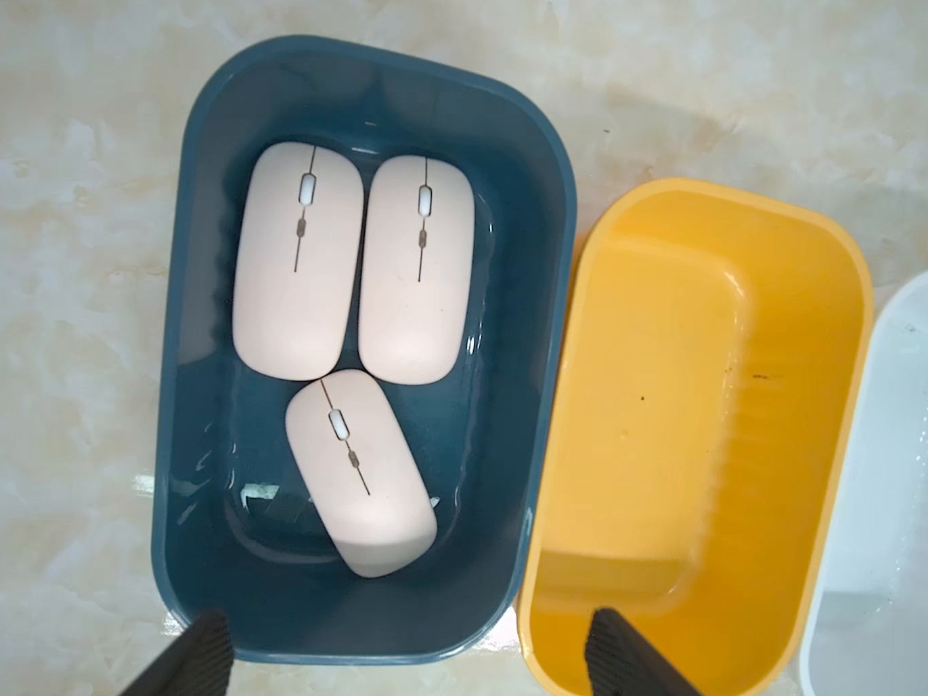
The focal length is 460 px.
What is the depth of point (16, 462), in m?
0.23
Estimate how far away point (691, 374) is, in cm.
28.6
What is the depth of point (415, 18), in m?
0.24
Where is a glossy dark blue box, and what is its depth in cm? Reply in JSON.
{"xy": [244, 554], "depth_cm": 24.7}
